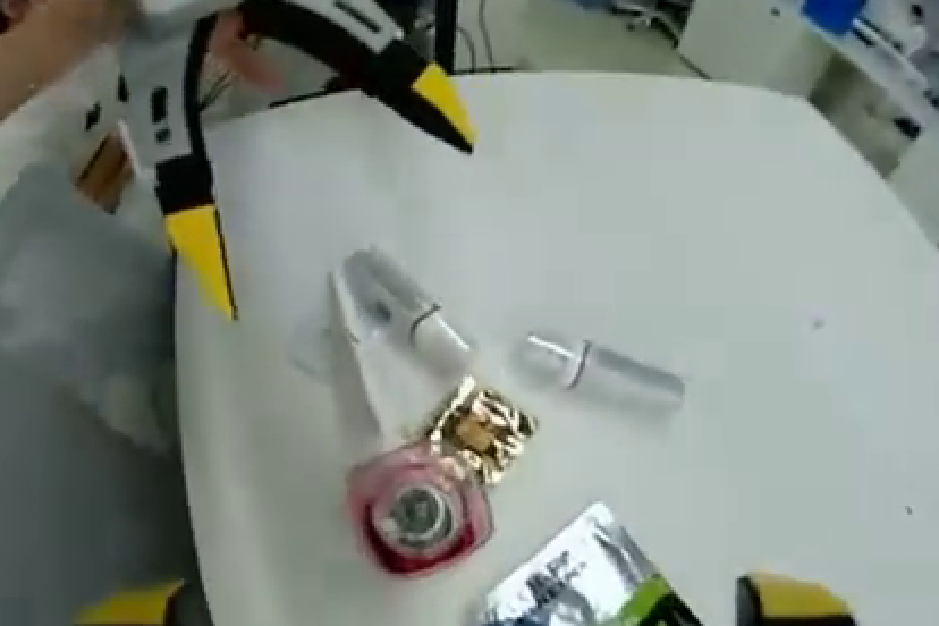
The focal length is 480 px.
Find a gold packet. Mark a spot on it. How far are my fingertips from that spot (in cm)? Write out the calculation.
Where the fingertips would meet: pixel (504, 571), depth ≈ 12.8 cm
Gold packet: pixel (477, 429), depth ≈ 31.7 cm
Forward = object depth − fingertip depth = 31.7 − 12.8 = 18.9 cm
Right of the fingertips ≈ -0.3 cm
Down from the fingertips ≈ -2.0 cm
Straight-line distance = √(forward² + right² + down²) = √(18.9² + (-0.3)² + (-2.0)²) = 19.0 cm
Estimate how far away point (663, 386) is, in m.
0.313
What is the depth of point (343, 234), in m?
0.392
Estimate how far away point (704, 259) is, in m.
0.415
